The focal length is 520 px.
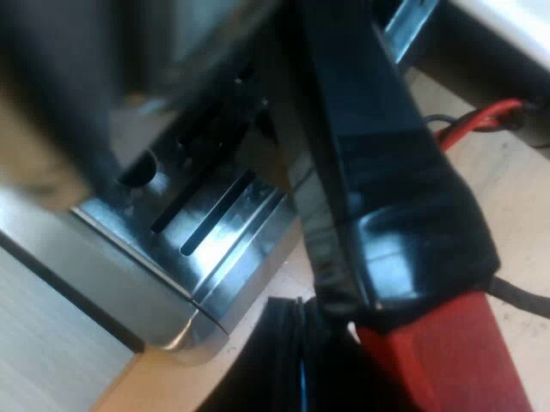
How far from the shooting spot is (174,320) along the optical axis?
212mm

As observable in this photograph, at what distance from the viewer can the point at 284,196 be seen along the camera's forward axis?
0.774 ft

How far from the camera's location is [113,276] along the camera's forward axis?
21.0 centimetres

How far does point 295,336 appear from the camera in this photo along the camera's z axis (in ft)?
0.326

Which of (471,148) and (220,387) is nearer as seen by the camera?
(220,387)

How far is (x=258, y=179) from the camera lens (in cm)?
23.3

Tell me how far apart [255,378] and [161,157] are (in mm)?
159

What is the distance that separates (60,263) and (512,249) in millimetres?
254

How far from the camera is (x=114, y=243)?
0.697 ft

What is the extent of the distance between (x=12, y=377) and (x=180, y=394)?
83mm

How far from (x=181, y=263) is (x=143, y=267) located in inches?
0.59

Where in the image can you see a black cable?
[519, 297]

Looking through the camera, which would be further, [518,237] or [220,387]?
[518,237]

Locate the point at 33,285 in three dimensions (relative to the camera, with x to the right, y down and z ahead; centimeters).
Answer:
(-9.8, 2.6, 20.7)

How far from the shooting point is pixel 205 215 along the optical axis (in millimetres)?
223

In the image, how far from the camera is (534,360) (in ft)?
0.997

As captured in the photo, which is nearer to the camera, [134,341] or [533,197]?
[134,341]

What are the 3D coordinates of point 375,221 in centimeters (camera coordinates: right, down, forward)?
(1.4, 0.0, 7.8)
